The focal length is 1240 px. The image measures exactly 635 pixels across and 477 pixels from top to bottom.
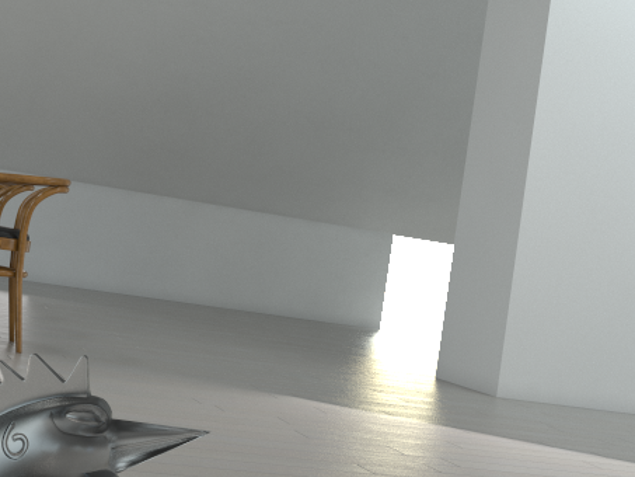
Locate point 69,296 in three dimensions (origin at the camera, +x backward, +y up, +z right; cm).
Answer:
(-934, -43, -187)

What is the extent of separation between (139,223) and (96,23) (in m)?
2.31

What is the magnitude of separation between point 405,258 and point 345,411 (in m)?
20.5

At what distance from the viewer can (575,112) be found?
6.64 metres

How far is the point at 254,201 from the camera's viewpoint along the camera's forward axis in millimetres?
11246

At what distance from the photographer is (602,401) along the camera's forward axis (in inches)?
266

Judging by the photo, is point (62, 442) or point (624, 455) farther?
point (624, 455)

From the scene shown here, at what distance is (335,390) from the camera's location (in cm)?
555

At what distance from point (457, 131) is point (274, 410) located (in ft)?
21.4

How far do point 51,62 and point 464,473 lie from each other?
662 cm

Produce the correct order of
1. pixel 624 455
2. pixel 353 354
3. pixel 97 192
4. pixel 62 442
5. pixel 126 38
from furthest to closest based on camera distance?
pixel 97 192 > pixel 126 38 > pixel 353 354 > pixel 624 455 > pixel 62 442

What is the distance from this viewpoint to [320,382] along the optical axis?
582 cm

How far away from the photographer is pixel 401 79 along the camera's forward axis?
10.1 m

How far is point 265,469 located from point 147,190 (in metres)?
7.88

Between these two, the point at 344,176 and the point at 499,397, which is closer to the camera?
the point at 499,397

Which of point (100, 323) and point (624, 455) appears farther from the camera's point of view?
point (100, 323)

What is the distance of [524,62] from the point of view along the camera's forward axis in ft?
22.1

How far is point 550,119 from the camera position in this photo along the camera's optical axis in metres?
6.59

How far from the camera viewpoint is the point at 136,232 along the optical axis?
10986 millimetres

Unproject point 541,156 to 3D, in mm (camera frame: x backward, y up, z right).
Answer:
(-6576, 435, 1181)

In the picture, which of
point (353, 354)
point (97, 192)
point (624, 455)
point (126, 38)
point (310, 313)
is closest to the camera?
point (624, 455)

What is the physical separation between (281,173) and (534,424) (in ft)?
19.0

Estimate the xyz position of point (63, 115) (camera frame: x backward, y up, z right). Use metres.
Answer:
(-10.04, 1.00, -2.07)
